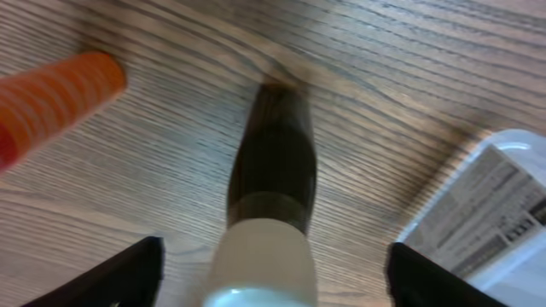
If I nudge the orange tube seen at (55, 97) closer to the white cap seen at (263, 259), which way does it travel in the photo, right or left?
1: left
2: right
2: right
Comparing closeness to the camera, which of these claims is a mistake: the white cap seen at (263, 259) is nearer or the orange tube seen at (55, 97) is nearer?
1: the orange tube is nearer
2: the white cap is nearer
1: the orange tube is nearer
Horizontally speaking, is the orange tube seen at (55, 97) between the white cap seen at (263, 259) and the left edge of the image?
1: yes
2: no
1: yes
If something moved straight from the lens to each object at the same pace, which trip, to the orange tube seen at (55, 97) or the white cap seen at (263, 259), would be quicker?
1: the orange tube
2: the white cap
2: the white cap
